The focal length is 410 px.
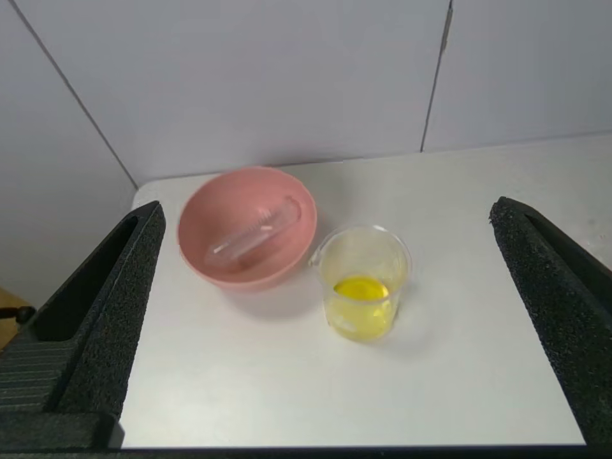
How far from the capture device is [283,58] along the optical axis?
0.422 m

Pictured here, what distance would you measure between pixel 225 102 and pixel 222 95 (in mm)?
11

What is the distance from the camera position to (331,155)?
21.81 inches

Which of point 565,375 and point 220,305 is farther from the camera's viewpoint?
point 220,305

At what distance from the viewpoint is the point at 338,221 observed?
51.5 cm

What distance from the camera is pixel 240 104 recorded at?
0.470m

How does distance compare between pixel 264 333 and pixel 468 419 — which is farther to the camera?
pixel 264 333

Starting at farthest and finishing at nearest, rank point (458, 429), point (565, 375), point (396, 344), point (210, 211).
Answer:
point (210, 211)
point (396, 344)
point (458, 429)
point (565, 375)

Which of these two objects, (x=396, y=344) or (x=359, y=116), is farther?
(x=359, y=116)

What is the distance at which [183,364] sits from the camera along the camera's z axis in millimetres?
434

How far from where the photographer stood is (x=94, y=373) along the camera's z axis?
0.074 metres

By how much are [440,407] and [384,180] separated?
278 millimetres

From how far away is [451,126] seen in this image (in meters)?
0.519

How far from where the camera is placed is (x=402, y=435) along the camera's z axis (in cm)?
38.2

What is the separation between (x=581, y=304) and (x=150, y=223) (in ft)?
0.327

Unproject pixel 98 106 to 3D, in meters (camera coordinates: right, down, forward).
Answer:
(-0.235, -0.139, 0.456)

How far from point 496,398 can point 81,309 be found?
1.352 ft

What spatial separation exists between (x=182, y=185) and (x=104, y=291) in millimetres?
507

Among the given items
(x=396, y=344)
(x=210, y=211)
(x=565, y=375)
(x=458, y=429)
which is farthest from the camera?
(x=210, y=211)

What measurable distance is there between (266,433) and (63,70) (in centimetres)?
41.7

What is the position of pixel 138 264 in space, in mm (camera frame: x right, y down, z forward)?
(-40, 8, 97)

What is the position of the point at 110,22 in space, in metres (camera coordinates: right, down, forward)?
(-0.184, -0.194, 0.378)

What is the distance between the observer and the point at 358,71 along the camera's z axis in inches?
17.31
